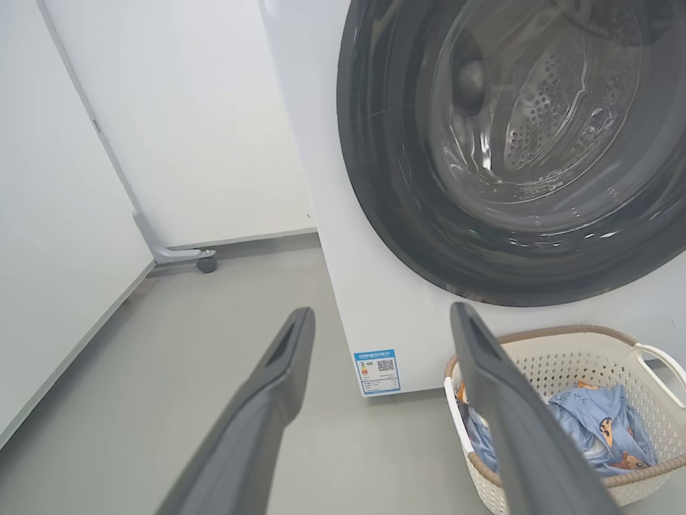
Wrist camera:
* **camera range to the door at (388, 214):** 16 in
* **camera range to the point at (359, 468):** 21 in
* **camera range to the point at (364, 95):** 14 in
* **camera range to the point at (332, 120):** 15 in
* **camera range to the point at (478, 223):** 17 in
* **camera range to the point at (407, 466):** 20 in
